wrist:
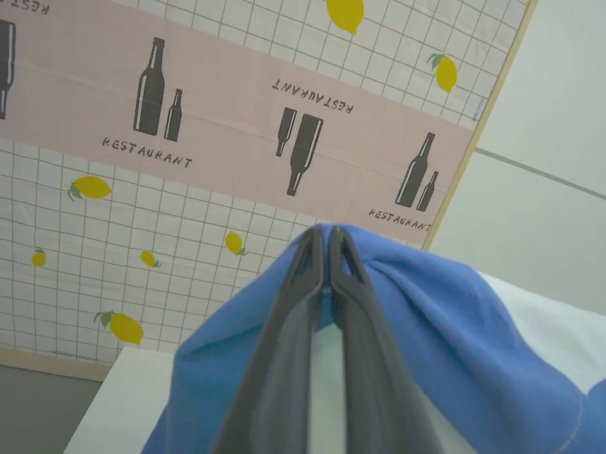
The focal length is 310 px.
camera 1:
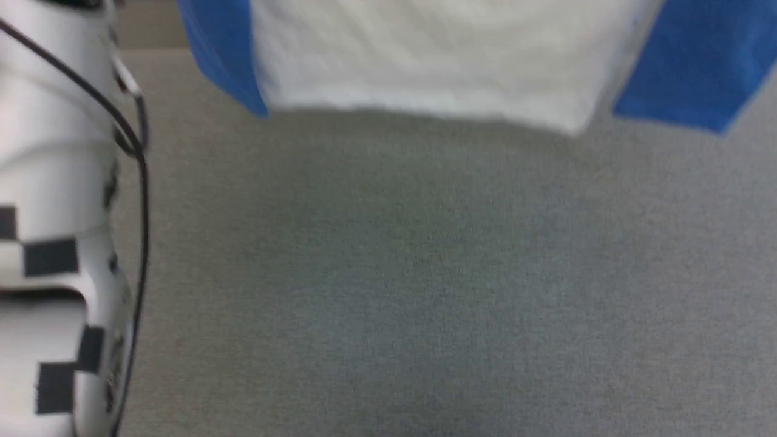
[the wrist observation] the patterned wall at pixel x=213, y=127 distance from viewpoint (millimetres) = 632
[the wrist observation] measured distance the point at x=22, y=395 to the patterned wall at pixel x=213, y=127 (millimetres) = 825
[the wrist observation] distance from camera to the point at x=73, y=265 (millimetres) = 710
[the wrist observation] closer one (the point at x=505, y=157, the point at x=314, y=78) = point at x=314, y=78
